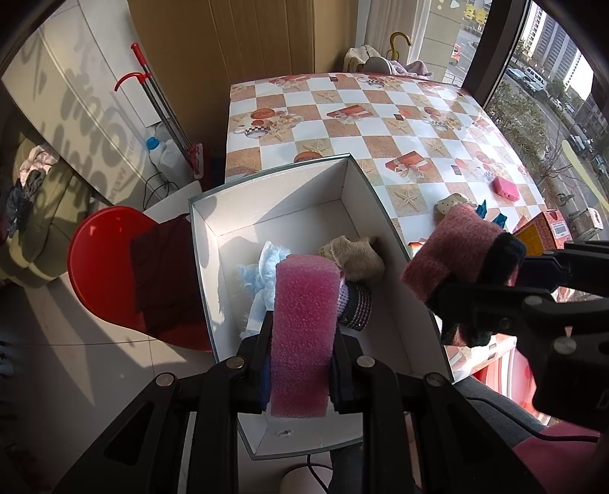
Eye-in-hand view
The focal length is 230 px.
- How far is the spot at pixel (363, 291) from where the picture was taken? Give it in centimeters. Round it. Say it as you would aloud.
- twenty-six centimetres
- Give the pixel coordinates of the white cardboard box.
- (267, 213)
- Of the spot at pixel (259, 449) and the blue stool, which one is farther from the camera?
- not in the image
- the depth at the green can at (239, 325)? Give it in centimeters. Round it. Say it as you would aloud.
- not in view
